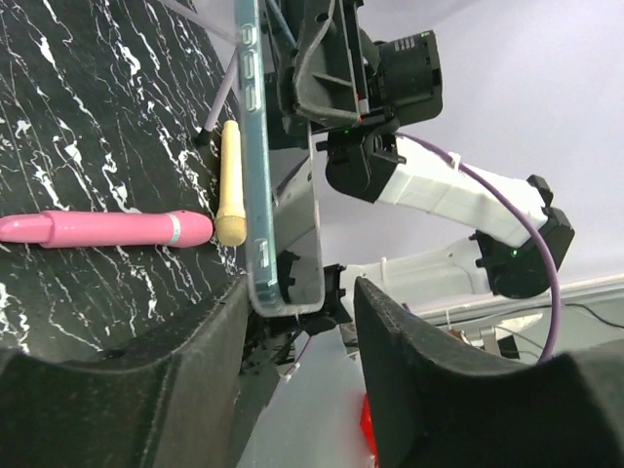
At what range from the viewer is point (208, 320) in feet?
0.314

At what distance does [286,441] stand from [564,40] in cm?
75.5

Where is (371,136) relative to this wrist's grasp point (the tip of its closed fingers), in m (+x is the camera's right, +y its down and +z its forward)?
(0.065, -0.113, 0.209)

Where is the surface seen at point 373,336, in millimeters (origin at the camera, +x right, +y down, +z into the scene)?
(19, 28, 107)

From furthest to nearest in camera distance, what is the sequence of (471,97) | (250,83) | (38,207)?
(471,97)
(38,207)
(250,83)

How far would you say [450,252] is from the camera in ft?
1.629

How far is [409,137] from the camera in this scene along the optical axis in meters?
0.410

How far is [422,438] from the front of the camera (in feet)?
0.213

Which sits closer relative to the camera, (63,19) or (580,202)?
(63,19)

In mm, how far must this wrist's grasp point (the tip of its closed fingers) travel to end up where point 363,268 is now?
410

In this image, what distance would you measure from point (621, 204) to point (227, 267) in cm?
71.3

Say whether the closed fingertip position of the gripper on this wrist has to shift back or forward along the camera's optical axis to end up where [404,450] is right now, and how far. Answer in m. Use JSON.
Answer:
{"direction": "back", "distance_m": 0.073}

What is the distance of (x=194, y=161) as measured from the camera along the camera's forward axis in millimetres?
565

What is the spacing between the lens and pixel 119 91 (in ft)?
1.519

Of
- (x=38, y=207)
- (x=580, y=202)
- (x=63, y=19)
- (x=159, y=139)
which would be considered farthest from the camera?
(x=580, y=202)

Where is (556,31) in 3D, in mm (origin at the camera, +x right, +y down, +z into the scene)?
(390, -319, 586)

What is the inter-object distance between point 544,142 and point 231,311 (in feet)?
2.420

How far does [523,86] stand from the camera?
24.93 inches

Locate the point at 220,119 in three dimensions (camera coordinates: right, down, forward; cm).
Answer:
(-14.7, -20.6, 66.7)

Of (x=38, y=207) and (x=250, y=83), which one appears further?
(x=38, y=207)

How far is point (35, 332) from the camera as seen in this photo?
0.998 ft

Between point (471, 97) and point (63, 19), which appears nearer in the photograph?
point (63, 19)

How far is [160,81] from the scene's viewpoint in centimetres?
54.2

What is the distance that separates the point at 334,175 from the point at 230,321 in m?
0.282

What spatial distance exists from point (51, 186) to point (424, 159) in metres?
0.363

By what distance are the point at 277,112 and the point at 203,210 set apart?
37.9 centimetres

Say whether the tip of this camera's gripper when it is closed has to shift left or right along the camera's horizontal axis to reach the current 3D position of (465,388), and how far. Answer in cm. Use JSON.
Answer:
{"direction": "right", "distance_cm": 2.2}
